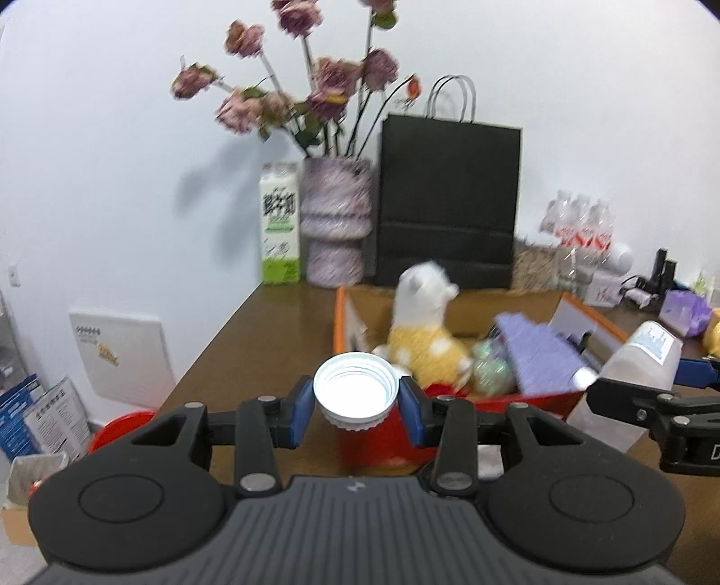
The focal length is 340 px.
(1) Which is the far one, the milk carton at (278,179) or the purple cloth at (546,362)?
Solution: The milk carton.
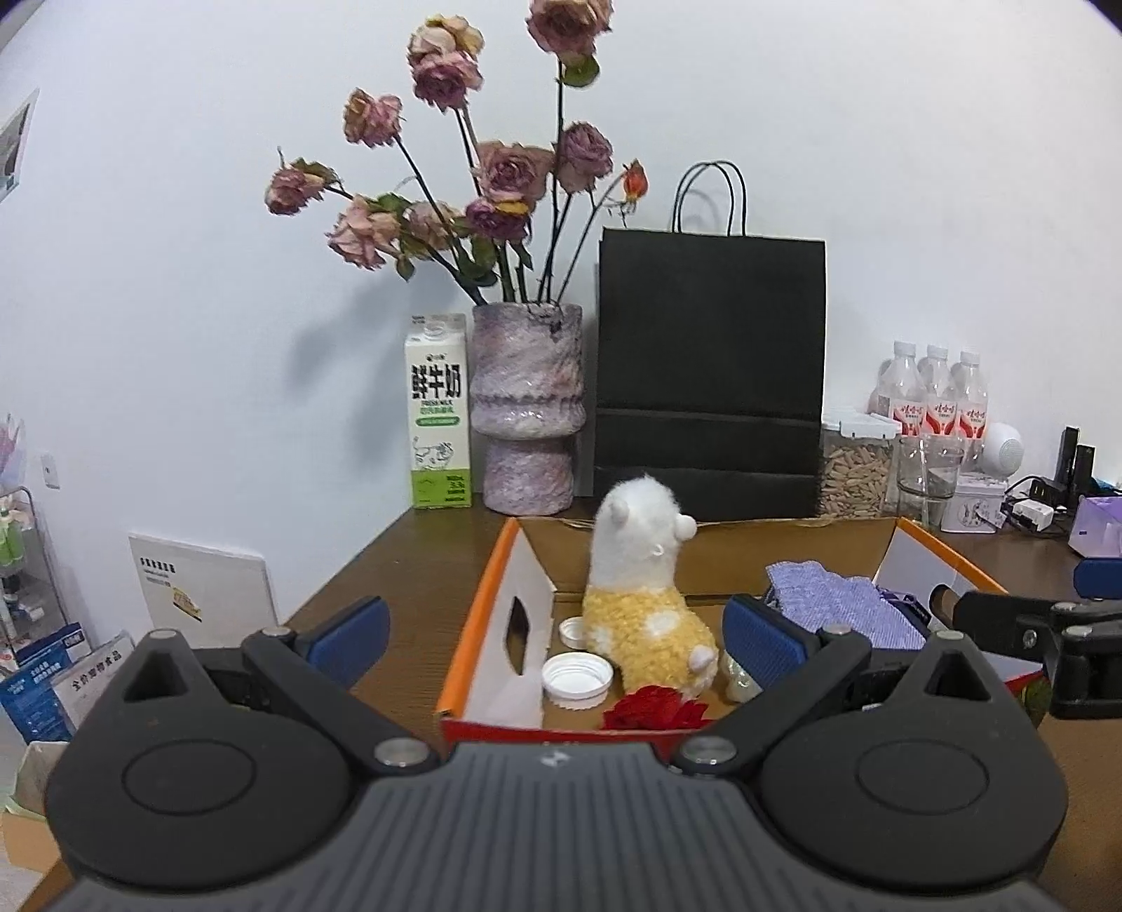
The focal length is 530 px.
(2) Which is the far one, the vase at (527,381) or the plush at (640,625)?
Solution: The vase.
